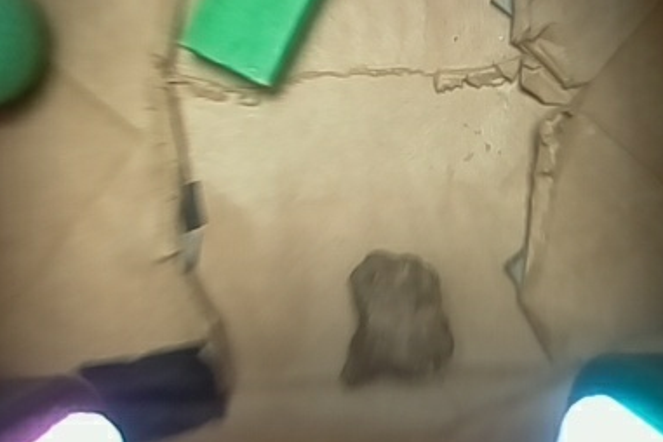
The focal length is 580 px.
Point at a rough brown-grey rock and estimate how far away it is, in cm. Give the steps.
Location: (404, 340)
Opposite edges: (395, 377), (406, 254)
Size in pixels = sqrt((406 - 395)**2 + (377 - 254)**2) = 123 px
Real size ~ 3.3 cm
Depth = focal length * real size / size in pixels = 580 * 3.3 / 123 = 15.6 cm
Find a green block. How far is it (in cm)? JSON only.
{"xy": [258, 6], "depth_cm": 16.0}
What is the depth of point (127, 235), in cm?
17.8
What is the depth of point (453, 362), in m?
0.172
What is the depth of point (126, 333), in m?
0.179
